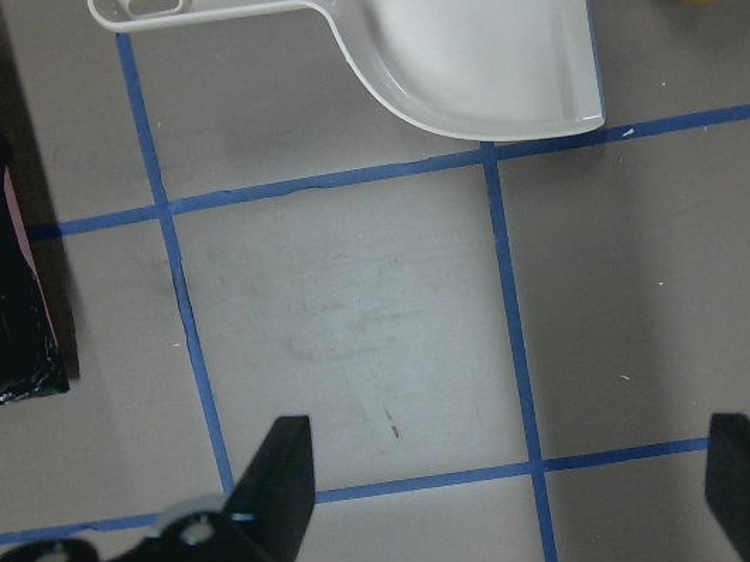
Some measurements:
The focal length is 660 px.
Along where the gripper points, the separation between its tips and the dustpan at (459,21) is 32.2 centimeters.
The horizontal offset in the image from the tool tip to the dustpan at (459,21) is 2.1 centimeters to the left.
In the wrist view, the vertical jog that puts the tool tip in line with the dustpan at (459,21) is 13.7 centimeters up.
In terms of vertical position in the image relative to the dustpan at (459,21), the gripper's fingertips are further down.
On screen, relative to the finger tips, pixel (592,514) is lower.
